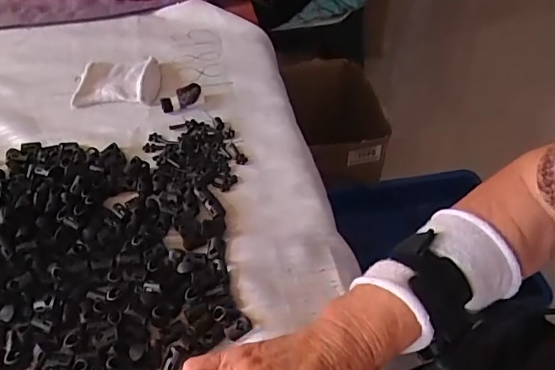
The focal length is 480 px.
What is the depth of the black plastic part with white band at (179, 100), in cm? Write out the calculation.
Opposite edges: (161, 108), (201, 88)
True span ~ 4.8 cm
Span in the image = sqrt((201 - 161)**2 + (108 - 88)**2) = 45 px
Distance from the camera = focal length * true span / span in the image = 480 * 4.8 / 45 = 51.2 cm
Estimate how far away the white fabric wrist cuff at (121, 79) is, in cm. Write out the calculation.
Opposite edges: (77, 85), (161, 82)
True span ~ 9.7 cm
Span in the image = sqrt((161 - 77)**2 + (85 - 82)**2) = 84 px
Distance from the camera = focal length * true span / span in the image = 480 * 9.7 / 84 = 55.4 cm
